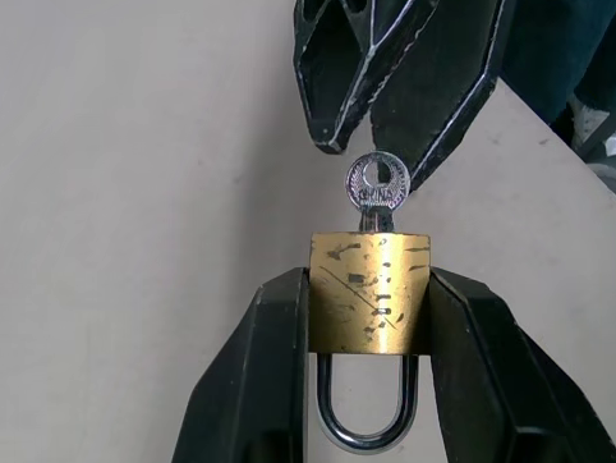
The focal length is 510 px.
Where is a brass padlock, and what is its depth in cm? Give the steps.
Location: (368, 293)
Opposite edges: (369, 232), (369, 353)
Span in the image = 353 - 232 = 121 px
Actual span: about 2.1 cm
Distance = focal length * actual span / span in the image = 510 * 2.1 / 121 = 8.9 cm
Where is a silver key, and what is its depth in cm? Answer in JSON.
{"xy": [373, 186], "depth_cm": 9.7}
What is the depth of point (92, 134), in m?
0.247
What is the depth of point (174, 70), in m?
0.268
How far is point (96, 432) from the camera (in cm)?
18.0
